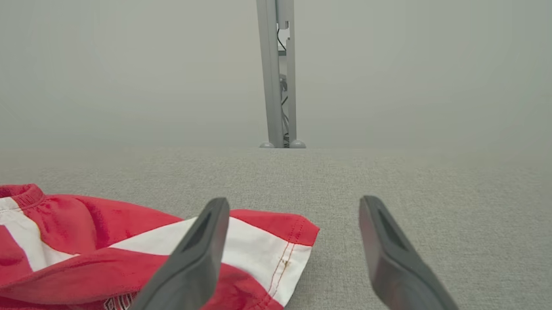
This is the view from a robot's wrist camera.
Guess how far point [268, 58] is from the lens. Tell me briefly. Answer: It's about 706 millimeters away.
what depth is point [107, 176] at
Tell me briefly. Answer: 412 millimeters or so.
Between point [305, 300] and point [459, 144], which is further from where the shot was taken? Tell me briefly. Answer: That's point [459, 144].
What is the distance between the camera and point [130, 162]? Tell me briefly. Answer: Maybe 449 millimeters.
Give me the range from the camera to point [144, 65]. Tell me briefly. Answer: About 737 millimeters from the camera.
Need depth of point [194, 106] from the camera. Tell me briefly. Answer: It's 768 millimeters away.
